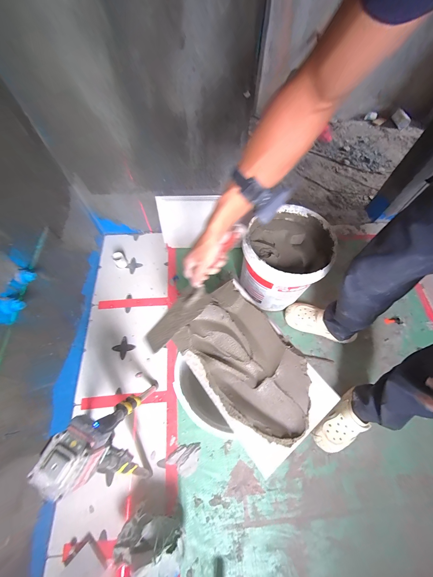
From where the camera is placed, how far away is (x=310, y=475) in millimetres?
770

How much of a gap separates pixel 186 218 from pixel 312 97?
0.82m

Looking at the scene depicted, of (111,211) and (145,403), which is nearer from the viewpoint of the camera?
(145,403)

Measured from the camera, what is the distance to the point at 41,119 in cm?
56.8

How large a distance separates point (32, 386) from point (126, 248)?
26.40 inches

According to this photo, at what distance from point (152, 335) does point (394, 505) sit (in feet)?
3.20

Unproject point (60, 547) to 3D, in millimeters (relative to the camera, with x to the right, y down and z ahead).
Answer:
(-466, 776, 679)

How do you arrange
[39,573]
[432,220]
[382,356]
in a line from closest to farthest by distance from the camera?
[432,220], [39,573], [382,356]

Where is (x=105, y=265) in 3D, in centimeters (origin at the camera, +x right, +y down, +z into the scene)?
(-52.3, -10.6, 106.8)

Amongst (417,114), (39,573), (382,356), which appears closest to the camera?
(39,573)

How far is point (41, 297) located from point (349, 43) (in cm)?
89.5

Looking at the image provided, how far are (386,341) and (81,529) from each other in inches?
50.07

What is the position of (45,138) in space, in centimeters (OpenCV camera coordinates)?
(-47.3, -41.5, 62.9)

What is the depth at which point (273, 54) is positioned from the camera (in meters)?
1.26

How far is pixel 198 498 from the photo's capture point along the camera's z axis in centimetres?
74.4

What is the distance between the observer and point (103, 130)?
70.1cm

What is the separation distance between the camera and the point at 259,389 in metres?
0.52

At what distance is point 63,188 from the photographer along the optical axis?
0.81 m

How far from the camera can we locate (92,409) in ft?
2.73

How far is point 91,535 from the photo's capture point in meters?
0.69

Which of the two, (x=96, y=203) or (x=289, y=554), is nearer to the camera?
(x=289, y=554)

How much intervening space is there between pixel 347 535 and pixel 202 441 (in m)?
0.53

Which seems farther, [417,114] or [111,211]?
[417,114]
